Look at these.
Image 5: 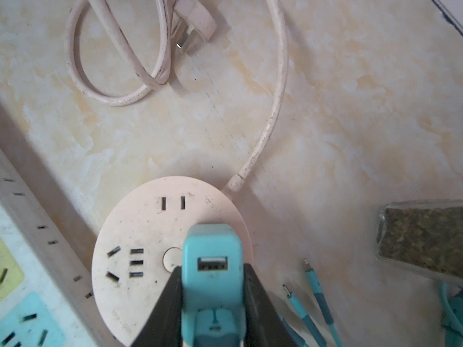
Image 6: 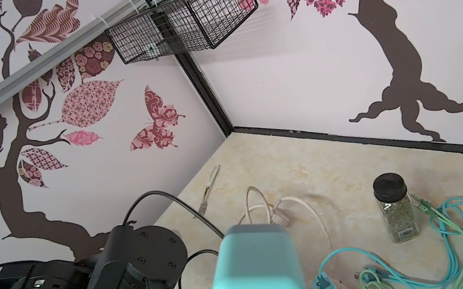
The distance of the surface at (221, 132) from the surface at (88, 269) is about 74.2 cm.
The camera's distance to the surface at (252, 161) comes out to 78.5 cm.
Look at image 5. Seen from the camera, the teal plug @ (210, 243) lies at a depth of 8.2 cm.
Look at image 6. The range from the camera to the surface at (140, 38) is 78.0 cm.
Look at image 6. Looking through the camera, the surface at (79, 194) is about 76.4 cm away.
